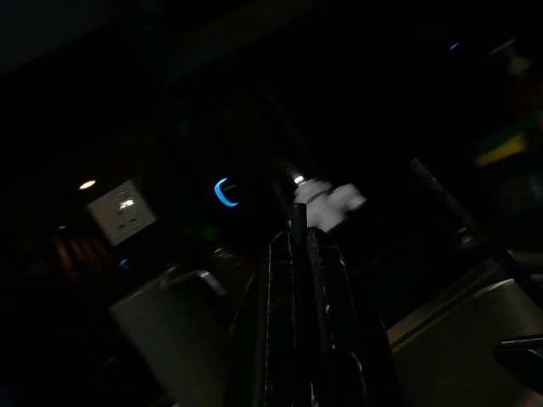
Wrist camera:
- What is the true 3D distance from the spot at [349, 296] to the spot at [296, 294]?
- 1 cm
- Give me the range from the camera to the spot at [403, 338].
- 47 cm
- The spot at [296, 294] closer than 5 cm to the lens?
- No
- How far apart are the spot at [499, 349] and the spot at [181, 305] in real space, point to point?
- 39 cm
